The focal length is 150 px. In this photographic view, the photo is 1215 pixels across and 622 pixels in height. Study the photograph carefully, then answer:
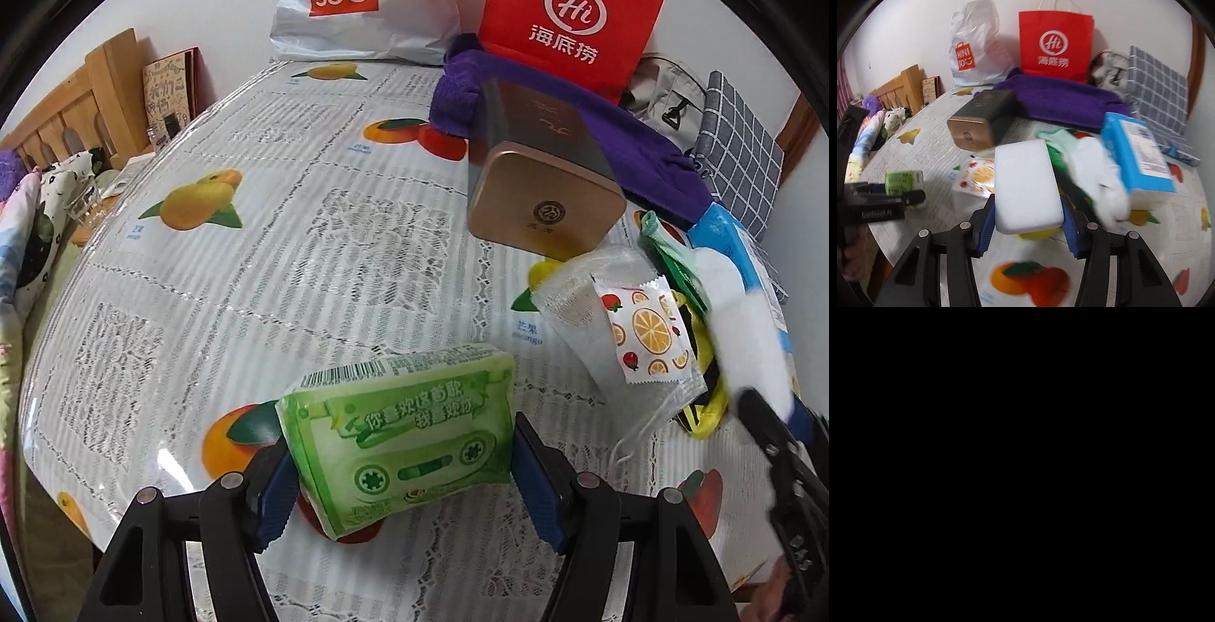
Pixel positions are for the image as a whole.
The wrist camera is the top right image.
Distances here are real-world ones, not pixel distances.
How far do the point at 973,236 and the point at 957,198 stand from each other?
0.324 ft

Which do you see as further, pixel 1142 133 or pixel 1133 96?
pixel 1133 96

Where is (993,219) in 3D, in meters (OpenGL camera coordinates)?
(-0.026, -0.042, -0.097)

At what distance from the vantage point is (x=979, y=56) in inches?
13.61

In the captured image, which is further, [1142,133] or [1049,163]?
[1142,133]

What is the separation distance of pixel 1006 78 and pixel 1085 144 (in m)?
0.380

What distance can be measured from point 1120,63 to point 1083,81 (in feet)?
0.471

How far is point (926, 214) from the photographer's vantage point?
0.154 meters

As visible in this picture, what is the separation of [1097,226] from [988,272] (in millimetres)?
124

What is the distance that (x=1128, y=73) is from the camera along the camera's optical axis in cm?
30.6

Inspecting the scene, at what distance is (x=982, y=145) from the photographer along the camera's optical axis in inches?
8.60

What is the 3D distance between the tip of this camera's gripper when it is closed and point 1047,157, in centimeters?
4.2

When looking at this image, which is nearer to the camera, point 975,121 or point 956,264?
point 956,264

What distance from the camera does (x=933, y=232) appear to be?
13.9 centimetres

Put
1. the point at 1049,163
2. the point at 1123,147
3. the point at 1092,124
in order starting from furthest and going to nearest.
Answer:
the point at 1092,124, the point at 1123,147, the point at 1049,163

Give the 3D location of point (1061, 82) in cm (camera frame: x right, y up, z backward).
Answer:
(10.0, 24.4, -39.7)

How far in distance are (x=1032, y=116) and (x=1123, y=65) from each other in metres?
0.345

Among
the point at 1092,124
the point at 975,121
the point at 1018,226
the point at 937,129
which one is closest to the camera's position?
the point at 1018,226

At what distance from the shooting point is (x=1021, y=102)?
27.7cm

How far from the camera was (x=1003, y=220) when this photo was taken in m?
0.099

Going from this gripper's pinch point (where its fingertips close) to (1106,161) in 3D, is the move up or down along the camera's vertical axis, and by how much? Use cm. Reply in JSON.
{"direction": "up", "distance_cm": 3.5}

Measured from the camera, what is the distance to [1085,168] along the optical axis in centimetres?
17.0

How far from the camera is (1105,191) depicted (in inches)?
5.70

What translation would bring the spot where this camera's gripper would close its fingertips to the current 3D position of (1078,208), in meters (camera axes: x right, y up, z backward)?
(0.050, -0.013, -0.011)

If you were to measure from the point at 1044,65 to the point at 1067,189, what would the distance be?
16.42 inches

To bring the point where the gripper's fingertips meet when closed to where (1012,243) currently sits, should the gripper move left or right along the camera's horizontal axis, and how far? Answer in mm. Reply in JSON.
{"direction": "left", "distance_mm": 20}

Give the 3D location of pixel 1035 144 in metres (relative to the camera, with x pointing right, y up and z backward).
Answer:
(0.006, 0.016, -0.140)
